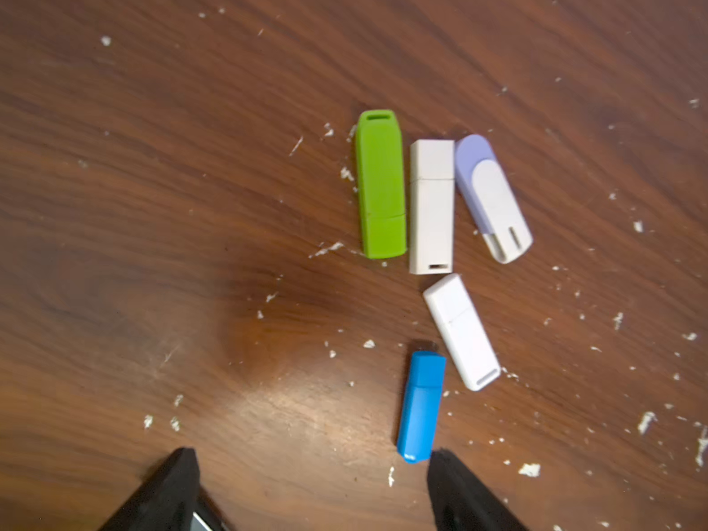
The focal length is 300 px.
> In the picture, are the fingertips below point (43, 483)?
no
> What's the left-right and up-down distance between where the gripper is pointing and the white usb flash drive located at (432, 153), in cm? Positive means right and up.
[5.2, 7.3]
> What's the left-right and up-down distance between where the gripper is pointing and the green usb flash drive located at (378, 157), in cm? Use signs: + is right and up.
[2.7, 7.2]
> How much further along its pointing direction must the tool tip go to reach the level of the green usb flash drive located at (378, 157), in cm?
7.3
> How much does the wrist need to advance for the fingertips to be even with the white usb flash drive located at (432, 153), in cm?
8.0
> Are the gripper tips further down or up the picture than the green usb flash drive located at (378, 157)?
down
